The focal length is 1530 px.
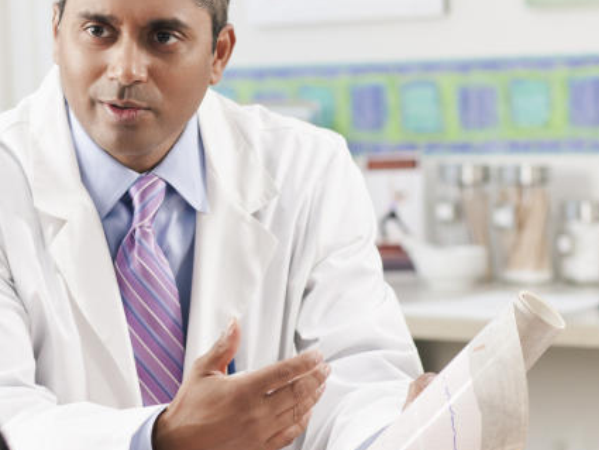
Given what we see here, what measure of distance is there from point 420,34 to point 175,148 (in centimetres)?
166

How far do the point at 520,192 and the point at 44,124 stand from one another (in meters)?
1.60

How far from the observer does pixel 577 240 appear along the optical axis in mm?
3489

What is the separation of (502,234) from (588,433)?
493 millimetres

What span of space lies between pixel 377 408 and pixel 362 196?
478 millimetres

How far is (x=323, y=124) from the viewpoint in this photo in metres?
3.88

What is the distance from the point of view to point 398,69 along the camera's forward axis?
3.80 meters

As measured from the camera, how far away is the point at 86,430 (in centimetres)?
173

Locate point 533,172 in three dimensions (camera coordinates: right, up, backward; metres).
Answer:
(0.53, 0.12, -3.54)

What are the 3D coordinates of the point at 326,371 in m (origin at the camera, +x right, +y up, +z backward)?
(0.03, -0.16, -1.64)

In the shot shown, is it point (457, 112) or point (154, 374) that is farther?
point (457, 112)

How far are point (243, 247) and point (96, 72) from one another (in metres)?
0.33

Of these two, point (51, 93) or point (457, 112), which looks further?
point (457, 112)

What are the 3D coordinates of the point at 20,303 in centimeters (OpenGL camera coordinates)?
(-38, -11, -209)

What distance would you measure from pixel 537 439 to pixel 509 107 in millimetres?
784

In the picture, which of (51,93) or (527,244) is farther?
(527,244)

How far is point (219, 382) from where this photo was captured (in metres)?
1.63

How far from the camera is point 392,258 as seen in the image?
11.6ft

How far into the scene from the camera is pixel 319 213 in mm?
2302

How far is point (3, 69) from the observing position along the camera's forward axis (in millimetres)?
3885

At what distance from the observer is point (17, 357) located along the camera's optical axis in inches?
78.2
